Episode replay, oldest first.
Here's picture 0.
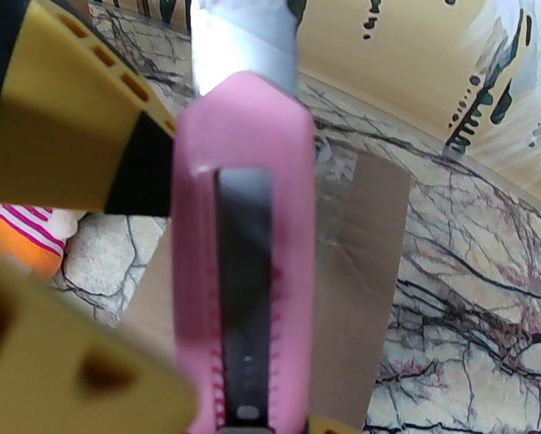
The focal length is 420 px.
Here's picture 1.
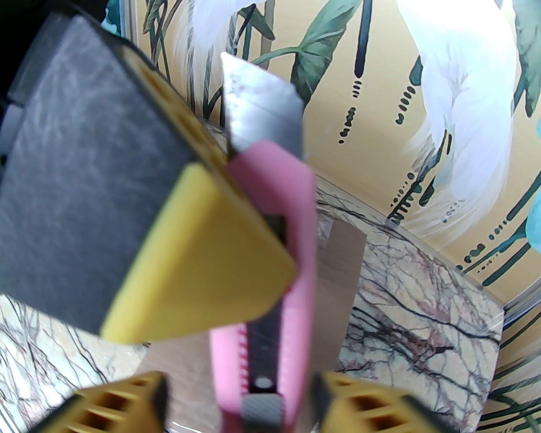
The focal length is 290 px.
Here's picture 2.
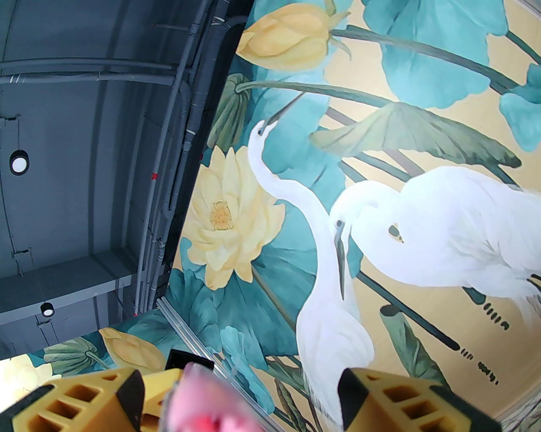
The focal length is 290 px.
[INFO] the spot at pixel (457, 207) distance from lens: 12.5 inches
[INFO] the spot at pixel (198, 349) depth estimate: 33.9 inches
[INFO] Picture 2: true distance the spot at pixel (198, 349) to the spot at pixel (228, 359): 5.0 inches
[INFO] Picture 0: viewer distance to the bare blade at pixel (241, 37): 2.7 inches
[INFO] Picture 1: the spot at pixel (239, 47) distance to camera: 19.2 inches
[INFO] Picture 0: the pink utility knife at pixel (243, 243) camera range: 2.8 inches
